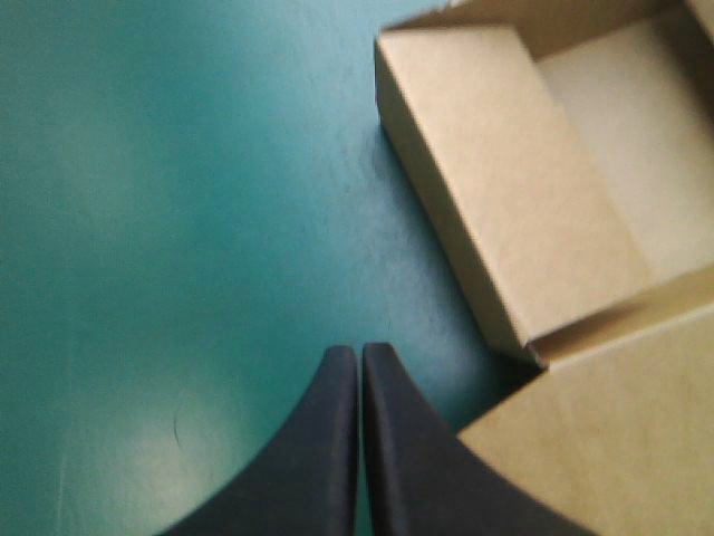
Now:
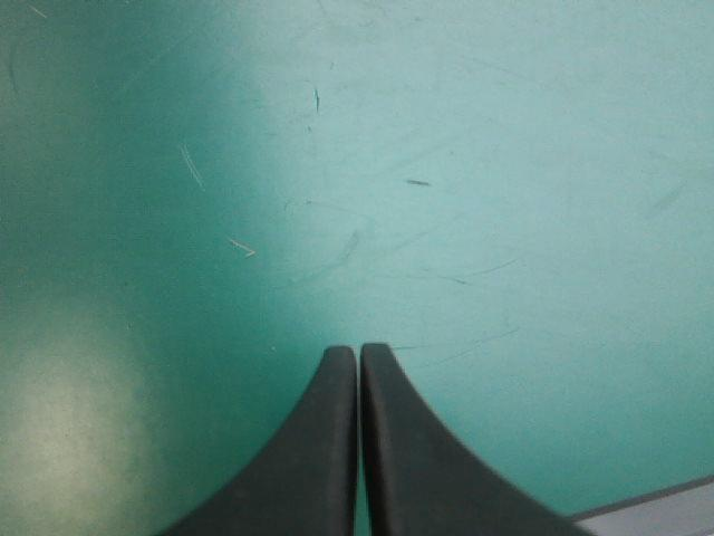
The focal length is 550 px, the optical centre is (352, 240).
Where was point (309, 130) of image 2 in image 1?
hidden
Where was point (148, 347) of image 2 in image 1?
out of view
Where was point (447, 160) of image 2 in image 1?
hidden
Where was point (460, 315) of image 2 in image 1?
out of view
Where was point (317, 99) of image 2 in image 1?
hidden
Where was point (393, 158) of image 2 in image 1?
hidden
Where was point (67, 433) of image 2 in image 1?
out of view
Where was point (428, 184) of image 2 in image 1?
hidden
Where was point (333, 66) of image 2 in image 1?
hidden
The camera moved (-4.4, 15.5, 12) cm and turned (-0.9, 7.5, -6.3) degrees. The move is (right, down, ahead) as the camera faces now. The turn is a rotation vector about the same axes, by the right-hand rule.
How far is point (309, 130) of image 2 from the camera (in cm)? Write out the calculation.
Match in image 1: hidden, so can't triangulate
Depth ≈ 21.0 cm
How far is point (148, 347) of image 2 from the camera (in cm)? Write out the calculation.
Match in image 1: out of view, so can't triangulate
Depth ≈ 19.0 cm
